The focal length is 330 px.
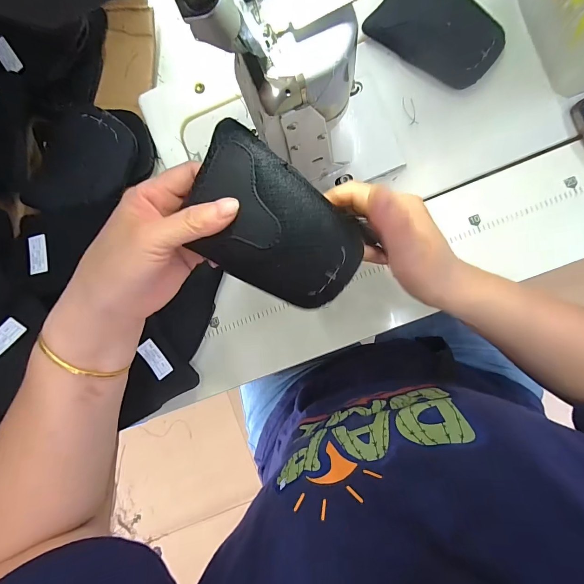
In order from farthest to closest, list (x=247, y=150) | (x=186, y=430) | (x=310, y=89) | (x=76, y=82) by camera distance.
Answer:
(x=186, y=430)
(x=76, y=82)
(x=247, y=150)
(x=310, y=89)

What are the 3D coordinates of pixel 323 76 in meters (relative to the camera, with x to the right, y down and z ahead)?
(0.018, -0.119, 0.177)

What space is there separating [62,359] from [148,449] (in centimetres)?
110.7

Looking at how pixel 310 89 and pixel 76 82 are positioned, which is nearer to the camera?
pixel 310 89

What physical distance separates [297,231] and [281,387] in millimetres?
306

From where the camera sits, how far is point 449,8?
306 millimetres

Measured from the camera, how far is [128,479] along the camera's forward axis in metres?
1.144

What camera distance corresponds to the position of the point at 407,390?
12.04 inches

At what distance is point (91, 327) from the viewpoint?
0.217 meters

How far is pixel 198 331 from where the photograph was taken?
36.0 centimetres

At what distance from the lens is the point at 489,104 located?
0.322 metres

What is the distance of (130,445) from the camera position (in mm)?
1146

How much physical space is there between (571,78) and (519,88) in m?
0.042

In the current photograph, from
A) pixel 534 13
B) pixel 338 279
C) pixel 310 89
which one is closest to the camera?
pixel 310 89

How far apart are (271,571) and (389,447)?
0.095 metres

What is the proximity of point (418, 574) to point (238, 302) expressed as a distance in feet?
0.889

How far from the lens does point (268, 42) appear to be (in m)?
0.174

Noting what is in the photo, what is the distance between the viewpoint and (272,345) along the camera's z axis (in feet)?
1.174

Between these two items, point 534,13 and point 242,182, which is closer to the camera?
point 242,182

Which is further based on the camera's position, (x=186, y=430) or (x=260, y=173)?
(x=186, y=430)

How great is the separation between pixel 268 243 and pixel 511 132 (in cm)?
29.1

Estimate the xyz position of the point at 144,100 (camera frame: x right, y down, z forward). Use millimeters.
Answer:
(-162, -214, 368)

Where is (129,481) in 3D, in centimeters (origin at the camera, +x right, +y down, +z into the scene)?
(-54.7, 64.2, 114.7)
